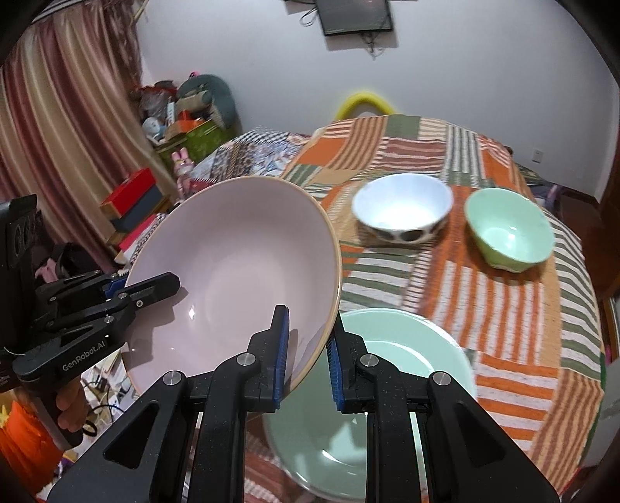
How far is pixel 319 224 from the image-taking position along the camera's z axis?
12.8 cm

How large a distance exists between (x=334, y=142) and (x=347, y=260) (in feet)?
1.781

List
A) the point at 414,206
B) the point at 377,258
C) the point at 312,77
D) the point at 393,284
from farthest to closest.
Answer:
the point at 312,77 → the point at 414,206 → the point at 377,258 → the point at 393,284

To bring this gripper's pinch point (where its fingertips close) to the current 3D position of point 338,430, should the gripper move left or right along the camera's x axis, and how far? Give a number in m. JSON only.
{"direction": "right", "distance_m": 0.030}

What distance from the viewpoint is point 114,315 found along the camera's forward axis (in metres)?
0.113

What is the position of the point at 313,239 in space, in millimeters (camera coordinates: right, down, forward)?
(6, -10, 135)

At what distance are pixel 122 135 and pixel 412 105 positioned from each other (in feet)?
6.353

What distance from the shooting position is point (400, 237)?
0.270 m

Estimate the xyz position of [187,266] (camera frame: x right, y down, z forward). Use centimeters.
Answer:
(-9.5, 0.7, 17.9)

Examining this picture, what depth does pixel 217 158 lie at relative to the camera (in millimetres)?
909

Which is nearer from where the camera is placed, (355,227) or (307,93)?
(355,227)

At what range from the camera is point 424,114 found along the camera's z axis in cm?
113.8

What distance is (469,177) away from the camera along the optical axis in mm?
402

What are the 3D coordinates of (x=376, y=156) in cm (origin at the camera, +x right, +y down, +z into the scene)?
(20.4, -28.6, 60.9)

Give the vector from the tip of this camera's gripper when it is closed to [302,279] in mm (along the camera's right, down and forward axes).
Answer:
(-2, -23, 17)

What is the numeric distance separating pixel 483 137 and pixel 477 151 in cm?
11.2

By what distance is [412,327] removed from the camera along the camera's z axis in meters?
0.211

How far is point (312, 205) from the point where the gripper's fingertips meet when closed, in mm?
66

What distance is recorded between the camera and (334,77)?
45.19 inches

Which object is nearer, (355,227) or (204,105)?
(355,227)

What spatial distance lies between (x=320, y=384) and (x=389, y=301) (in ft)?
0.381

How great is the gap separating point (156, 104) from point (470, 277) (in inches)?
83.79

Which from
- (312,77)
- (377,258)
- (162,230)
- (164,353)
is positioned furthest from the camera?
(312,77)

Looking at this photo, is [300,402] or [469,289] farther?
[469,289]

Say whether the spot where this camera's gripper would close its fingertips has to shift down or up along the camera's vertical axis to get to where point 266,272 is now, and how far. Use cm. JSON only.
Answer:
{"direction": "up", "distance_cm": 2.6}

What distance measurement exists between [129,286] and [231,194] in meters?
0.103

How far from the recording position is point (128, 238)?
0.763 metres
